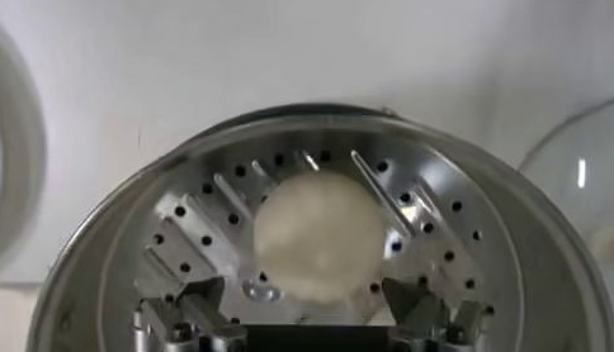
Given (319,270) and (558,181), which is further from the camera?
(558,181)

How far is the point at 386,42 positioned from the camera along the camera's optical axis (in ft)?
1.269

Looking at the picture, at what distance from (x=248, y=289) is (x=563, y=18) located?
373 millimetres

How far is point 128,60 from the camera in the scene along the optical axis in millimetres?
373

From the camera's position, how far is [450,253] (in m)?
0.273

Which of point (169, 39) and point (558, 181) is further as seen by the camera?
point (558, 181)

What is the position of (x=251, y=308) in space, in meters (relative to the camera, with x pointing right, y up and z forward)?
(-0.037, -0.088, 0.271)

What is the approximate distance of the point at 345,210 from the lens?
22.4 centimetres

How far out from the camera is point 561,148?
0.414 meters

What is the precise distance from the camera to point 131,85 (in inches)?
14.86

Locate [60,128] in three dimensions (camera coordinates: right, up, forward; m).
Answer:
(-0.234, 0.045, 0.380)

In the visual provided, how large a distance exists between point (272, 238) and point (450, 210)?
11.9 cm

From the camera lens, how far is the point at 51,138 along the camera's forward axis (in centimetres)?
38.2

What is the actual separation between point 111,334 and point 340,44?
0.302m

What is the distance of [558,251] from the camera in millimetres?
208

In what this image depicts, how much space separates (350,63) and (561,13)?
0.650ft

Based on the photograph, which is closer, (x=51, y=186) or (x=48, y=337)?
(x=48, y=337)

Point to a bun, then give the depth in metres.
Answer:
[316, 238], 0.218 metres
